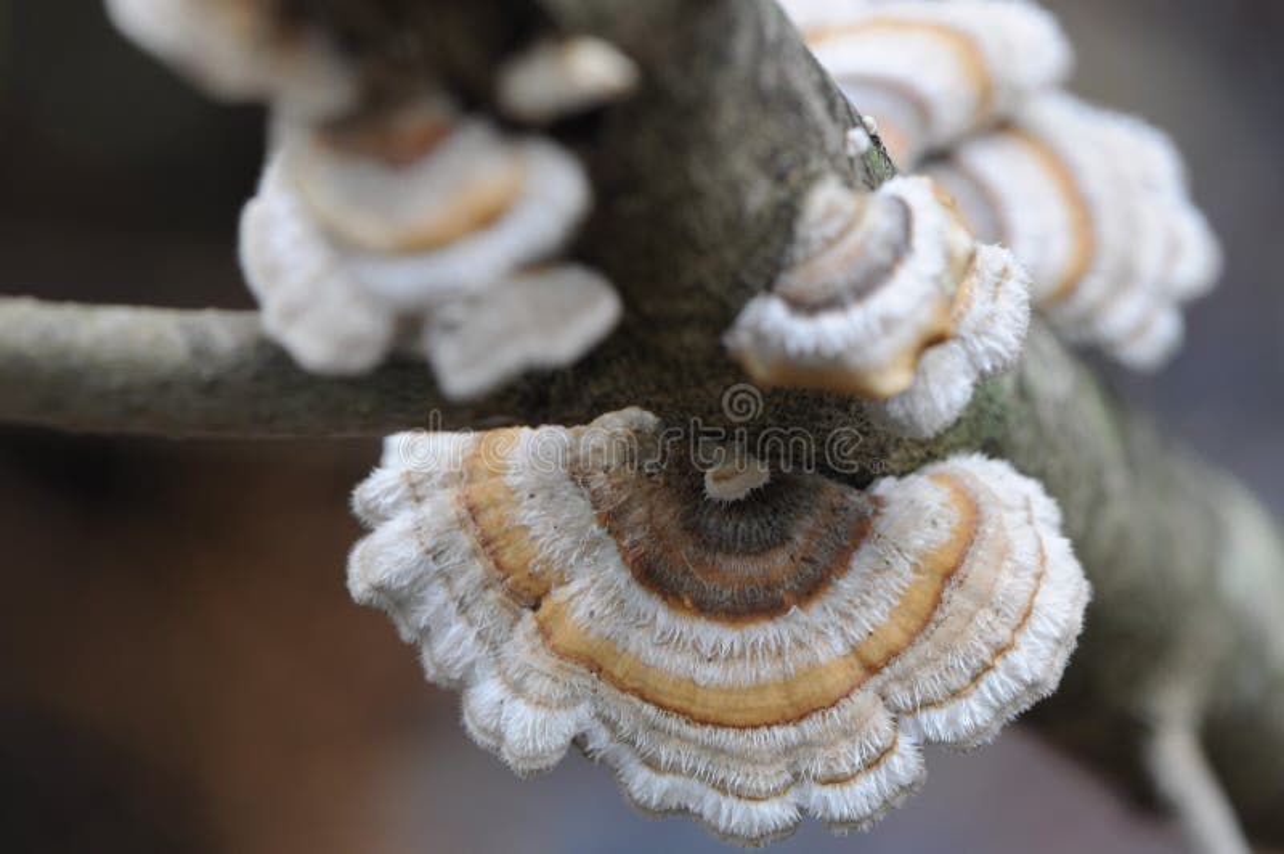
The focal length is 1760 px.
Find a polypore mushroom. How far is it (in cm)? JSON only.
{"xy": [421, 246], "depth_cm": 10.5}
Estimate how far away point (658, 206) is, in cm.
11.4
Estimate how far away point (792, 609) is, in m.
0.147
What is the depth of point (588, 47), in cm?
10.3
